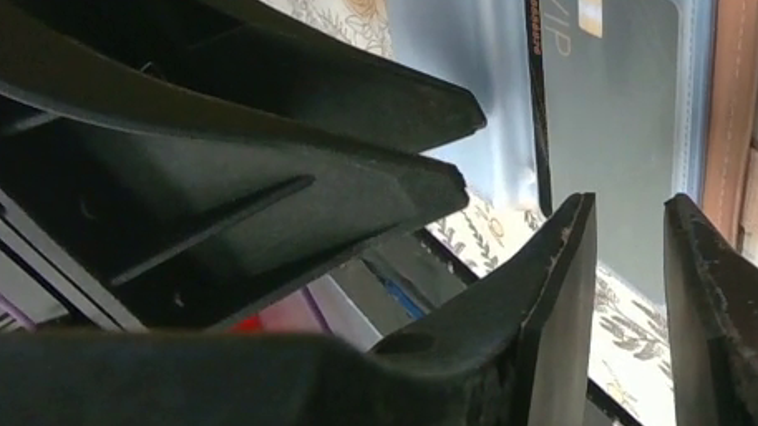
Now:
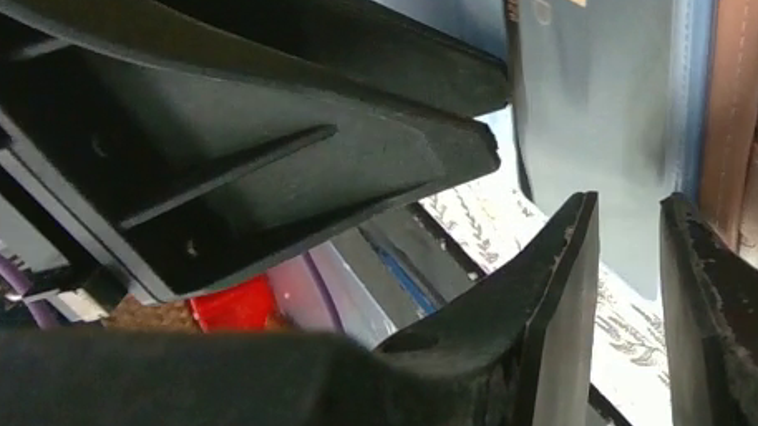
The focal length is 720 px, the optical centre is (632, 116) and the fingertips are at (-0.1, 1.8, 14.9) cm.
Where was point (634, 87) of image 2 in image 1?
[643, 103]
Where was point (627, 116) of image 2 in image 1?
[638, 129]
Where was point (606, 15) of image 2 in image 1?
[618, 43]
